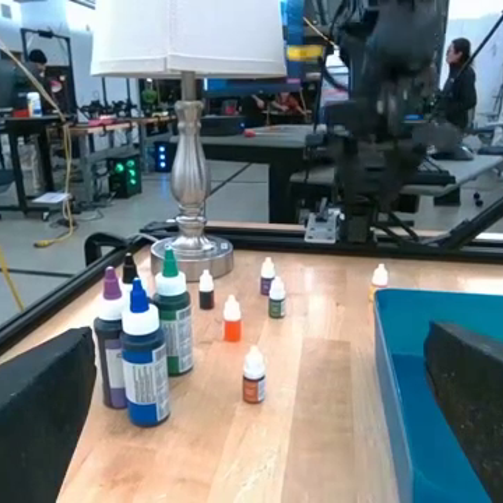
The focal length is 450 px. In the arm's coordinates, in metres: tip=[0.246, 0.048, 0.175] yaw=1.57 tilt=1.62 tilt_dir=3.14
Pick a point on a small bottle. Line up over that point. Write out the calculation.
Small bottle: at (256, 369)
Going straight down, the gripper lands: below the picture
Gap right in the picture ≈ 0.022 m
Gap up in the picture ≈ 0.240 m
Picture right, in the arm's axes = (cos(yaw), sin(yaw)) = (cos(1.57), sin(1.57)) = (0.001, 1.000)
Picture up, in the arm's axes = (-sin(yaw), cos(yaw)) = (-1.000, 0.001)
Move = gap right × picture right + gap up × picture up = 0.022 × (0.001, 1.000) + 0.240 × (-1.000, 0.001) = (-0.240, 0.022) m
Goal = tip + move = (0.246, 0.048) + (-0.240, 0.022) = (0.006, 0.070) m
Length of the move = √((-0.240)² + 0.022²) = 0.241 m
Already lined up (within 0.02 m)? 0.241 ≥ 0.02, so no
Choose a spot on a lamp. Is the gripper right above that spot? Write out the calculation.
Lamp: at (162, 39)
Going straight down, the gripper lands: below the picture
Gap right in the picture ≈ -0.062 m
Gap up in the picture ≈ 0.416 m
Picture right, in the arm's axes = (cos(yaw), sin(yaw)) = (cos(1.57), sin(1.57)) = (0.001, 1.000)
Picture up, in the arm's axes = (-sin(yaw), cos(yaw)) = (-1.000, 0.001)
Move = gap right × picture right + gap up × picture up = -0.062 × (0.001, 1.000) + 0.416 × (-1.000, 0.001) = (-0.416, -0.062) m
Goal = tip + move = (0.246, 0.048) + (-0.416, -0.062) = (-0.170, -0.014) m
Length of the move = √((-0.416)² + (-0.062)²) = 0.421 m
Lined up (within 0.02 m)? 0.421 ≥ 0.02, so no
